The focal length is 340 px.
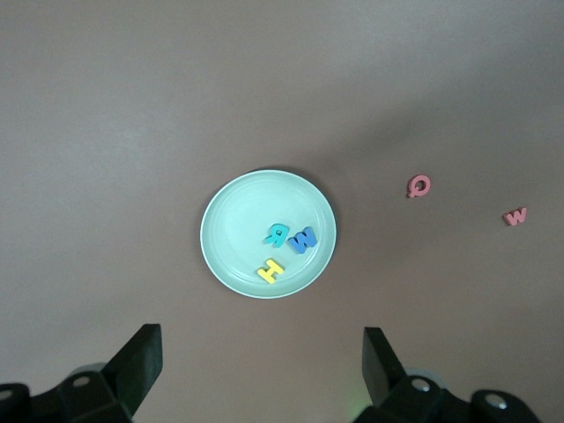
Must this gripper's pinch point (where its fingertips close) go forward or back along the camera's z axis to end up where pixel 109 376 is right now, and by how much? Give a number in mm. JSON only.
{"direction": "back", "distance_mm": 51}

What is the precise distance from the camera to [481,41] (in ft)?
1.609

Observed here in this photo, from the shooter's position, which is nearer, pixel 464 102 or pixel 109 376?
pixel 109 376

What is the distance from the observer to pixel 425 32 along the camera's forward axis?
0.477 m

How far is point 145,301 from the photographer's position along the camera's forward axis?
53.1 centimetres

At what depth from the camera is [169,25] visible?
0.435m

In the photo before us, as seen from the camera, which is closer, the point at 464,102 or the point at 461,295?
the point at 464,102

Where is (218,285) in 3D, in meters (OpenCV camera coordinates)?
(-0.105, 0.112, 0.539)

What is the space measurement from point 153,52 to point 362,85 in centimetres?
28.6

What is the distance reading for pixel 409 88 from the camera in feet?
1.624

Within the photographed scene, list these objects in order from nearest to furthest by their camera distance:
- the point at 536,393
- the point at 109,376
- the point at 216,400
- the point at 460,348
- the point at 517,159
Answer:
the point at 109,376 → the point at 517,159 → the point at 216,400 → the point at 460,348 → the point at 536,393

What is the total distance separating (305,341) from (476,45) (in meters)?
0.532

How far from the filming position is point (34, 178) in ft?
1.516

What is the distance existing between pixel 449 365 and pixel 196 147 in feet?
1.971

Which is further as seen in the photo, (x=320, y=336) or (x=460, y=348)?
(x=460, y=348)

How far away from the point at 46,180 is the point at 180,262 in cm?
21.4

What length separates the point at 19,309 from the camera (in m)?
0.508

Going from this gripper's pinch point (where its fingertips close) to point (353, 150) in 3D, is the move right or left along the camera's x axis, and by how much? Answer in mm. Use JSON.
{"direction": "right", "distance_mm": 113}

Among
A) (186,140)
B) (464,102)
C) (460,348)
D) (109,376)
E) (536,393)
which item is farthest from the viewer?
(536,393)

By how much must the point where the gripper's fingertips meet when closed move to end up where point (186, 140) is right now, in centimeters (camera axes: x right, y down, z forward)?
(-12.7, -16.6, 31.1)

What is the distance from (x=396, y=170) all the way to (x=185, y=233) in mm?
335

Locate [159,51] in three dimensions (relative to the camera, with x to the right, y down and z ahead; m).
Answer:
(-0.162, -0.213, 0.441)

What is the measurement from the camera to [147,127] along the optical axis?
464 millimetres

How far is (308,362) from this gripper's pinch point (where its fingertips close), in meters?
0.481

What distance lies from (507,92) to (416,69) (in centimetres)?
15.3

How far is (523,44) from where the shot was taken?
1.638ft

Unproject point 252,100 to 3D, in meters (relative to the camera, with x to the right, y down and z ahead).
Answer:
(-0.045, -0.158, 0.472)
